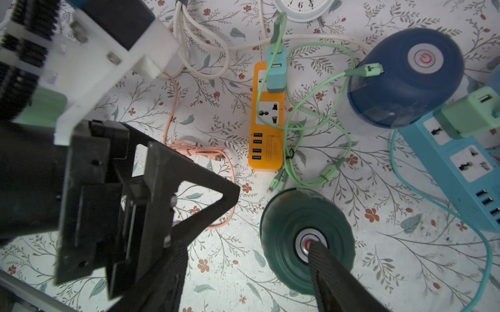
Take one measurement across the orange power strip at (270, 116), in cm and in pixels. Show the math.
Real size ~ 4.9 cm
Edges: (251, 116), (284, 117)
Size in pixels = sqrt((284 - 251)**2 + (117 - 116)**2) = 33 px
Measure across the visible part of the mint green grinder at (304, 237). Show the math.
Real size ~ 7.9 cm
Edges: (268, 262), (342, 212)
Size in pixels = sqrt((342 - 268)**2 + (262 - 212)**2) = 89 px
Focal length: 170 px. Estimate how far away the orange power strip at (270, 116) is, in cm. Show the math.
Distance = focal length * real size / size in pixels = 170 * 4.9 / 33 = 25.2 cm
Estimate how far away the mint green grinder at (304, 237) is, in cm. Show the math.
Distance = focal length * real size / size in pixels = 170 * 7.9 / 89 = 15.1 cm
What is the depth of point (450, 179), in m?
0.23
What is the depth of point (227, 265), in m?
0.26
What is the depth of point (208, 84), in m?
0.32
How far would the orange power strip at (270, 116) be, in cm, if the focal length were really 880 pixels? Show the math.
Distance = focal length * real size / size in pixels = 880 * 4.9 / 33 = 130.7 cm
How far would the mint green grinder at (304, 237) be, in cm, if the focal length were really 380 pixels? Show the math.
Distance = focal length * real size / size in pixels = 380 * 7.9 / 89 = 33.7 cm
